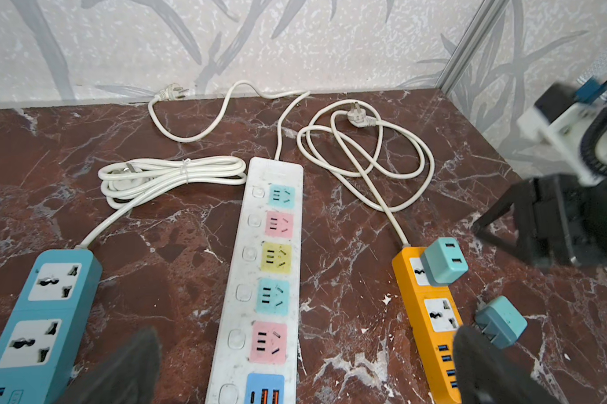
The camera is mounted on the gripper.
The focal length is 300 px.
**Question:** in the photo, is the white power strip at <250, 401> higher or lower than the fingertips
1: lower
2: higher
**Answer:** 1

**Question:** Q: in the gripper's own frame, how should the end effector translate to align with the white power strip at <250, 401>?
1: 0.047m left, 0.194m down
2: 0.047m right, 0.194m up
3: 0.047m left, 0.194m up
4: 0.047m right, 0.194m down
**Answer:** 1

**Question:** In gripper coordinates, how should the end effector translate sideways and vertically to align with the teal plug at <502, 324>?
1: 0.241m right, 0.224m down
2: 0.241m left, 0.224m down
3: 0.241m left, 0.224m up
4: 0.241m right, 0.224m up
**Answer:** 1

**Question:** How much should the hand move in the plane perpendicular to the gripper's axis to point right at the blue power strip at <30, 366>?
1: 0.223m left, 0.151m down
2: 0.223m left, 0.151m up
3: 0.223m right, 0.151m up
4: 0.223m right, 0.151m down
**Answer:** 1

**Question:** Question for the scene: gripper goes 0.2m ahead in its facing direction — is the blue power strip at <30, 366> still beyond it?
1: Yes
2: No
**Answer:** 2

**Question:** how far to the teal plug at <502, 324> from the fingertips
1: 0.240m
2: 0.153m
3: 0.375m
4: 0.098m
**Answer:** 3

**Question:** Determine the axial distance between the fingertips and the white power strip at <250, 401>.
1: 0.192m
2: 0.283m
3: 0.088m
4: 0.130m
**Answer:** 3

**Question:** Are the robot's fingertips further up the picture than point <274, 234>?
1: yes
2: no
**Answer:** 2

